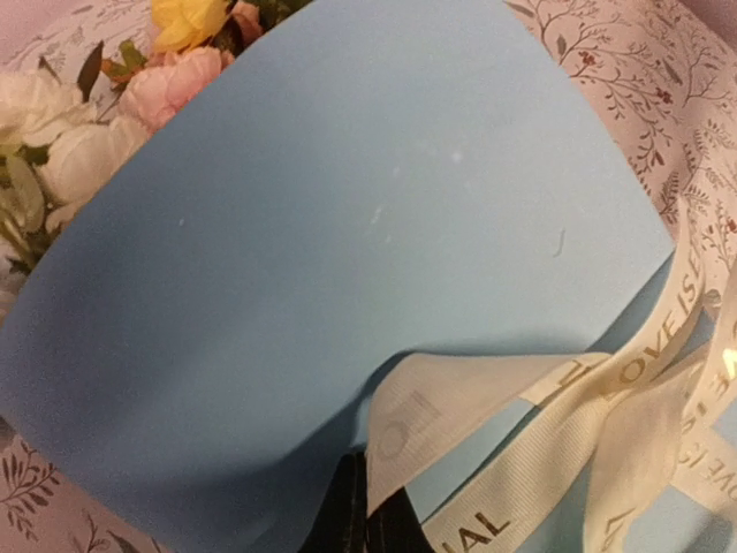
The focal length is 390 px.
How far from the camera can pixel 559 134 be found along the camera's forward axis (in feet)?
0.314

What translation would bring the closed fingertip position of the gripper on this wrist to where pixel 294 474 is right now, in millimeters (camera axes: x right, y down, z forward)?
(-18, -2, -6)

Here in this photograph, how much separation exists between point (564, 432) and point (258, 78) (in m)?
0.117

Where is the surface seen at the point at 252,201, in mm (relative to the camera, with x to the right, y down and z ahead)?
(-25, -16, 85)

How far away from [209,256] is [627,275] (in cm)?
11.4

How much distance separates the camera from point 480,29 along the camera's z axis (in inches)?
3.59

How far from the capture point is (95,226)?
0.085 meters

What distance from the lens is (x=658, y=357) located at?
3.66 inches

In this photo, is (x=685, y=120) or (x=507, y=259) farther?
(x=685, y=120)

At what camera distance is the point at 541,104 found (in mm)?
95

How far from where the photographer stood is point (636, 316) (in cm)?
9.6

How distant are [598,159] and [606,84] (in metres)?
0.196

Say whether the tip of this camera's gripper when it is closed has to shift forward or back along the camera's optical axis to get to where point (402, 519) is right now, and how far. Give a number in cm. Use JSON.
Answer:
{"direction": "back", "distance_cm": 3.1}

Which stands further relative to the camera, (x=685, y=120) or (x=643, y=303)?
(x=685, y=120)

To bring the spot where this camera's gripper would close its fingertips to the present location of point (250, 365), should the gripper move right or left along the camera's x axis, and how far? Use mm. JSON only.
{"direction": "left", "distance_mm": 27}

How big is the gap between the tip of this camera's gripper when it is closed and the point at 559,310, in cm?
6.6

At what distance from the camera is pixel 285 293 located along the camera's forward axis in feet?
0.287

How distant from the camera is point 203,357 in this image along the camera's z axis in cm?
8.6

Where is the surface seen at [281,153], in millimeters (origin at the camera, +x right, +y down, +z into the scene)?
(-19, -26, 85)

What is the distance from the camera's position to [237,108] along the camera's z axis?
8.3cm

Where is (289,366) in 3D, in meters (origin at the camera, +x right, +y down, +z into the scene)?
(-0.017, 0.022, 0.086)

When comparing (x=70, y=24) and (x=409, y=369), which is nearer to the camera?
(x=409, y=369)

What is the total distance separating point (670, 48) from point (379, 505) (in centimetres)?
43.5

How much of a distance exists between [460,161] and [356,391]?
0.059 metres

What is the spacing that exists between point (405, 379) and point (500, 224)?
44mm
